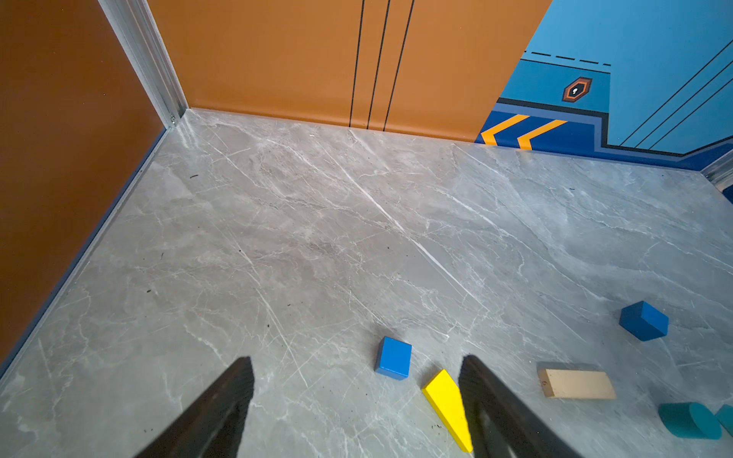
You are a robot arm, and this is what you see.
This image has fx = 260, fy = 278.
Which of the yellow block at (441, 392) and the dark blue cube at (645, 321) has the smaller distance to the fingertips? the yellow block
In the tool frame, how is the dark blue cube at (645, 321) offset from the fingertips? right 36.5 cm / down 15.9 cm / forward 17.1 cm
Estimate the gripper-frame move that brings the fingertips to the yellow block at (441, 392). right 8.8 cm / down 17.3 cm / forward 10.0 cm
